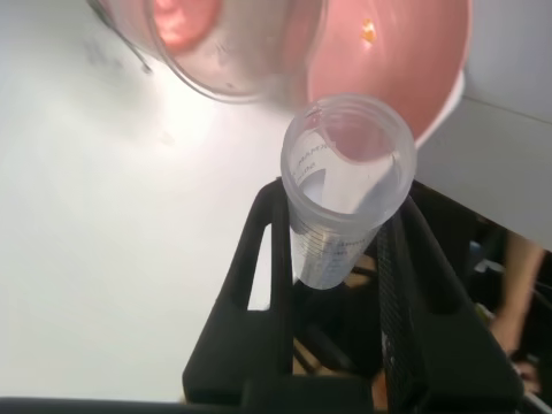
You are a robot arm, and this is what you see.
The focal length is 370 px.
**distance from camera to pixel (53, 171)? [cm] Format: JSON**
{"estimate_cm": 24.0}

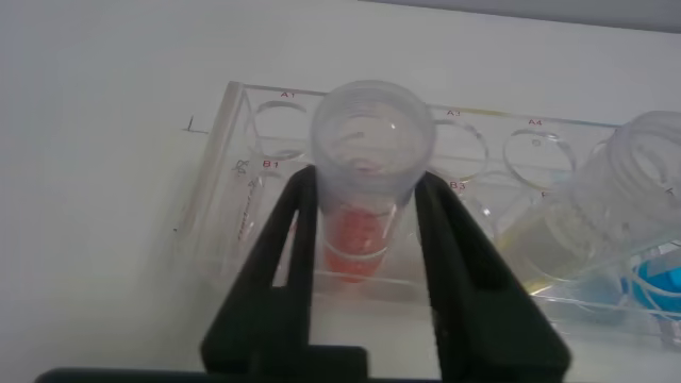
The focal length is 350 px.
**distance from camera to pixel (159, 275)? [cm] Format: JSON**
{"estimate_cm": 18.3}

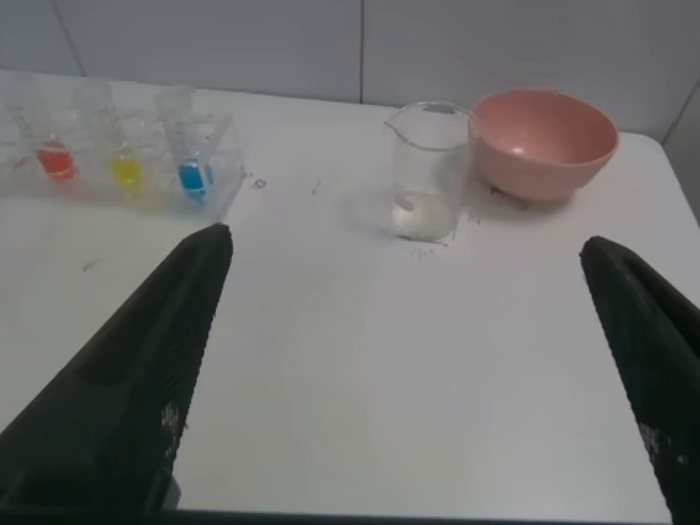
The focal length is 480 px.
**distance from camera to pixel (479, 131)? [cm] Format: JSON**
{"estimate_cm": 46.8}

